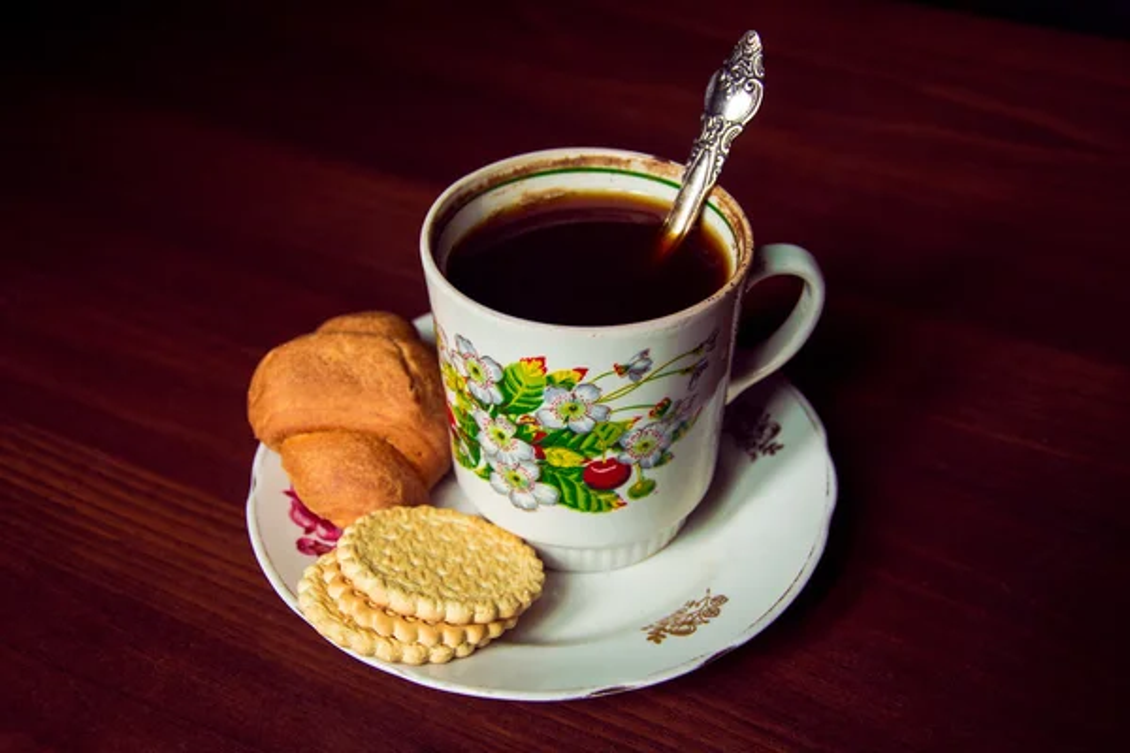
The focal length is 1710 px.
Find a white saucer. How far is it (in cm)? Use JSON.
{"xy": [637, 597], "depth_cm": 41.5}
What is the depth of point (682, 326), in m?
0.374
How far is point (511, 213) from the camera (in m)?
0.423
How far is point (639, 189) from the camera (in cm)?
42.5
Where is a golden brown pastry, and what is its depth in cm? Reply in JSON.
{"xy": [358, 403], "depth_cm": 42.4}
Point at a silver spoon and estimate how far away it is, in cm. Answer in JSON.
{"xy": [716, 136], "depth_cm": 40.3}
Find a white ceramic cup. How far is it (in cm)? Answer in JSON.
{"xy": [601, 386], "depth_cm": 38.0}
